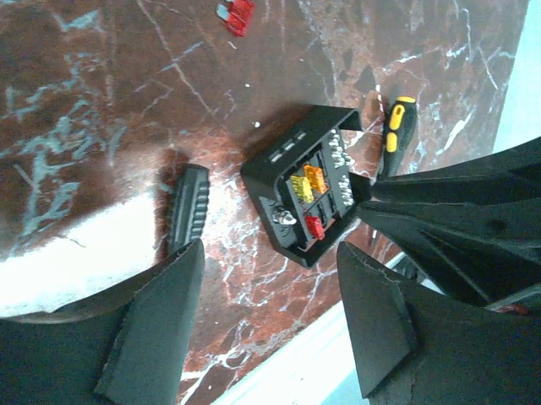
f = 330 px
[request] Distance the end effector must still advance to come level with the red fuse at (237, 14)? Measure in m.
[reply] 0.11
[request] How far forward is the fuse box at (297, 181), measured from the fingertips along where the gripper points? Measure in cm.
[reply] 6
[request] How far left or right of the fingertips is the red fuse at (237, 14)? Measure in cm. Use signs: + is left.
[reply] +1
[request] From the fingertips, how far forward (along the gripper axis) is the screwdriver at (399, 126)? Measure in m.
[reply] 0.16
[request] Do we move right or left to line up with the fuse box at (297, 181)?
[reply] right
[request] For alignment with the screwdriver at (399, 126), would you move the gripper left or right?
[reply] right
